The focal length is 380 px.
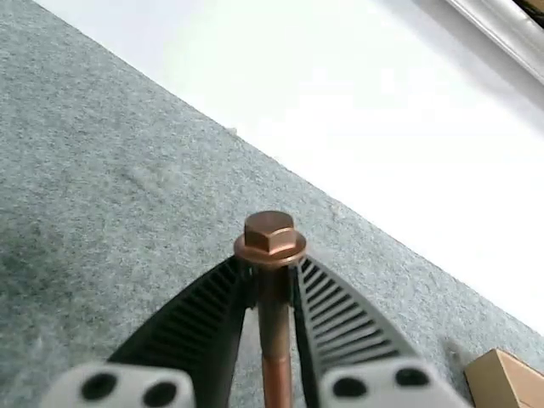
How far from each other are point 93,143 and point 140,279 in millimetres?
129

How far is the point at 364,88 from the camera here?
1.363 ft

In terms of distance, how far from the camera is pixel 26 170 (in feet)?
0.819

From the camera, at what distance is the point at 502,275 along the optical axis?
522 millimetres

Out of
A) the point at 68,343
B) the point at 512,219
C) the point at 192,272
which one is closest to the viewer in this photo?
the point at 68,343

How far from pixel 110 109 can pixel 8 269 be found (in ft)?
0.632

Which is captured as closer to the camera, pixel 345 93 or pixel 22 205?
pixel 22 205

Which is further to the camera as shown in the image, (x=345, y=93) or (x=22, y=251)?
(x=345, y=93)

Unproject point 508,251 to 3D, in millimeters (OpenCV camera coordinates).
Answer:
(309, 61, 501)

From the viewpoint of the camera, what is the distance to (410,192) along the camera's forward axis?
47.4 centimetres

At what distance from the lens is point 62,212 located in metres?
0.242

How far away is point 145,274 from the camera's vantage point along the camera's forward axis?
24.5 centimetres

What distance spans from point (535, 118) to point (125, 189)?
41.9 cm

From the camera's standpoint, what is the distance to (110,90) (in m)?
0.369

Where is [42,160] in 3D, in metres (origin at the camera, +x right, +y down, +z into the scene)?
(-0.156, -0.030, 0.263)

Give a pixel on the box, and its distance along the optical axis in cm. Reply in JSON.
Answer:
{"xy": [507, 382], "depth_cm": 33.2}

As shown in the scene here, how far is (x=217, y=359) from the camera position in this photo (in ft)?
0.292

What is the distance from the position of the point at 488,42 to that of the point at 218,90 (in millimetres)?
280
